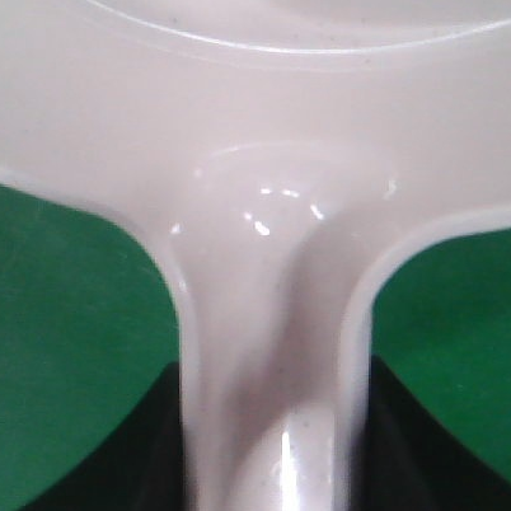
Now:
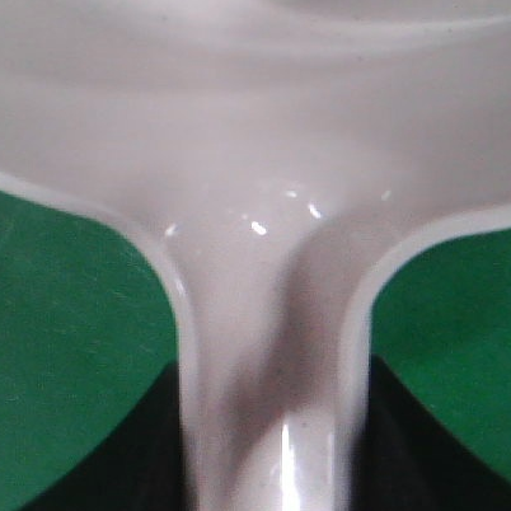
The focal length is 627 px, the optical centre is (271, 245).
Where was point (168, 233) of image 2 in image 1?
[173, 232]
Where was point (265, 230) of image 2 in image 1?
[267, 230]
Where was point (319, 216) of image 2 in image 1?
[321, 216]
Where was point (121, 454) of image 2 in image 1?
on the gripper
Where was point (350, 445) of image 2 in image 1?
on the gripper
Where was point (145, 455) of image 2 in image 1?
on the gripper
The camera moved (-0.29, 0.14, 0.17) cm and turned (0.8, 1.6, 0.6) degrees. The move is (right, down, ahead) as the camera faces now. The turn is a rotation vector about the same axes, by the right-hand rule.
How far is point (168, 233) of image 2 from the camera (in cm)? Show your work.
Same point in image 1: (173, 232)
Lens distortion: small
With the camera's turn undone = (173, 232) rotated by (-0.8, -1.6, -0.6) degrees = (155, 242)
Parallax in x = 155 - 168 = -13 px
Pixels from centre = 155 - 271 = -116 px
Depth = (focal length · move right - pixels from centre · move ahead) / parallax = (627 · (-0.29) - (-116) · 0.17) / (-13) = (-181.83 - (-19.72)) / (-13) = -162.11 / (-13) = 12.5 cm
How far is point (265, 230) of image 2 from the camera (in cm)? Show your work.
Same point in image 1: (267, 230)
Lens distortion: small
With the camera's turn undone = (267, 230) rotated by (-0.8, -1.6, -0.6) degrees = (249, 239)
Parallax in x = 249 - 265 = -16 px
Pixels from centre = 249 - 271 = -22 px
Depth = (focal length · move right - pixels from centre · move ahead) / parallax = (627 · (-0.29) - (-22) · 0.17) / (-16) = (-181.83 - (-3.74)) / (-16) = -178.09 / (-16) = 11.1 cm
